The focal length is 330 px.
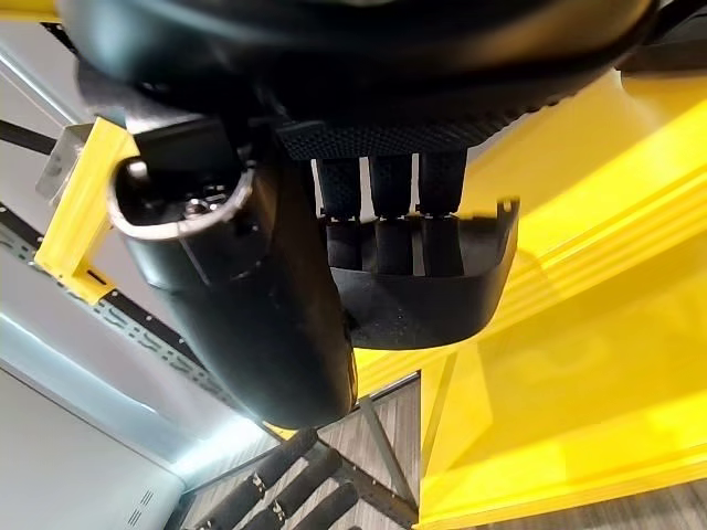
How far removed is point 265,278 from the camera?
0.060m

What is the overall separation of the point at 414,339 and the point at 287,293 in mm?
72

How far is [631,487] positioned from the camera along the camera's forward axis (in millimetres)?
449

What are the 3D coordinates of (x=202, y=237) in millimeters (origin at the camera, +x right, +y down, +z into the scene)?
(-23, -6, 52)

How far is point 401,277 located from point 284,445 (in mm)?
175

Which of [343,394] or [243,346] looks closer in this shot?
[243,346]

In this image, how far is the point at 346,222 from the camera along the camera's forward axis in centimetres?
14.4

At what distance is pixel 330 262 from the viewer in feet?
0.453

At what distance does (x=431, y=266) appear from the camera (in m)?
0.128

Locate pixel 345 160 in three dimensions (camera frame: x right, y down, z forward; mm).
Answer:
(-3, -42, 122)

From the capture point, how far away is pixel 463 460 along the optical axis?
66.4 centimetres

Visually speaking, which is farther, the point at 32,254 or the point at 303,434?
the point at 32,254

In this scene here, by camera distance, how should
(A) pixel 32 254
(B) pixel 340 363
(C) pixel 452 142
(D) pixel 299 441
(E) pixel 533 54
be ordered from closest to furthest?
1. (E) pixel 533 54
2. (C) pixel 452 142
3. (B) pixel 340 363
4. (D) pixel 299 441
5. (A) pixel 32 254

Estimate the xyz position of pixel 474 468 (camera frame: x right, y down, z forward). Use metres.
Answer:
(0.233, 0.369, 0.638)

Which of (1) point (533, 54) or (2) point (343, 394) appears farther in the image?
(2) point (343, 394)

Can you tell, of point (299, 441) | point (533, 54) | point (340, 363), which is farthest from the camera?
point (299, 441)

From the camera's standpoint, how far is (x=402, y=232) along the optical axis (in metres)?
0.138

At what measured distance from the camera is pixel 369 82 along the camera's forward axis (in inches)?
1.76

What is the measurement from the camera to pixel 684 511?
502mm

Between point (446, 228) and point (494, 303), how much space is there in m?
0.035

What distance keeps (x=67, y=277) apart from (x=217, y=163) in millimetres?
541

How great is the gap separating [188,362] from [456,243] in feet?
1.632

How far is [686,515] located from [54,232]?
993 millimetres
